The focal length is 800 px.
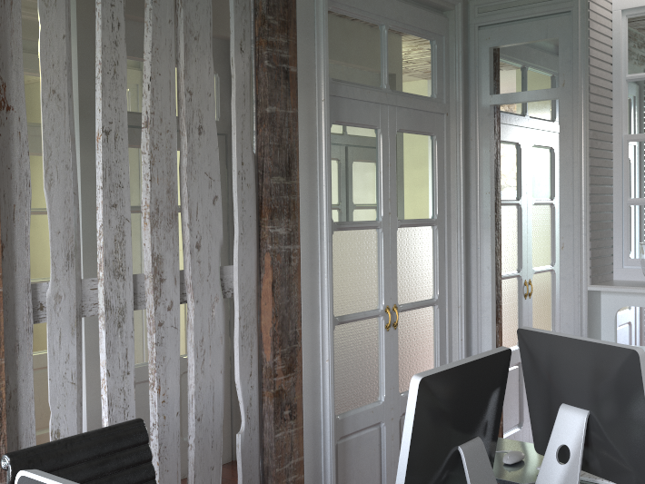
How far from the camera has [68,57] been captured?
2.42 m

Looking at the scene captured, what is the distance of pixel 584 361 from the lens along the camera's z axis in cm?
229

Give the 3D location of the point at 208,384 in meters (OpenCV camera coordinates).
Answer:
(-0.41, 0.51, 2.89)

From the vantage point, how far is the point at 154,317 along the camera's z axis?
2.69 m

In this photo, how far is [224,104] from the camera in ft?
16.5

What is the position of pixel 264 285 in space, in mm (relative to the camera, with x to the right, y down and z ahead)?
(-222, 168, 3099)

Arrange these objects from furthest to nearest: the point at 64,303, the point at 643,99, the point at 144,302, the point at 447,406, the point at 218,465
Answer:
1. the point at 643,99
2. the point at 218,465
3. the point at 144,302
4. the point at 64,303
5. the point at 447,406

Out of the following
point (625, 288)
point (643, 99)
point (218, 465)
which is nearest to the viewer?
point (218, 465)

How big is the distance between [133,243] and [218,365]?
2836 mm

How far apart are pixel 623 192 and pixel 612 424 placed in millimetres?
2210

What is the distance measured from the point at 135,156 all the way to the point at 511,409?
3.00 metres

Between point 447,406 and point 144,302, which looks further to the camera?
point 144,302

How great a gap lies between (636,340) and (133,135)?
4.52 metres

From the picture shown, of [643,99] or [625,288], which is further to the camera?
[643,99]

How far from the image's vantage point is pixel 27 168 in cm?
231

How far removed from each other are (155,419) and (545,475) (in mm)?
1261

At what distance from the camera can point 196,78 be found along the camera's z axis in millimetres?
2820

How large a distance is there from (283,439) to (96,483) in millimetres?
1148

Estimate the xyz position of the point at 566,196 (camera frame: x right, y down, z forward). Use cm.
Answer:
(121, -23, 400)

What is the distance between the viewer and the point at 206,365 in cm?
288

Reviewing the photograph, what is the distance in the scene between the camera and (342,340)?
355 centimetres

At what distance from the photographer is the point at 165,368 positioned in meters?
2.73

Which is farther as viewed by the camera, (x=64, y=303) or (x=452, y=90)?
(x=452, y=90)
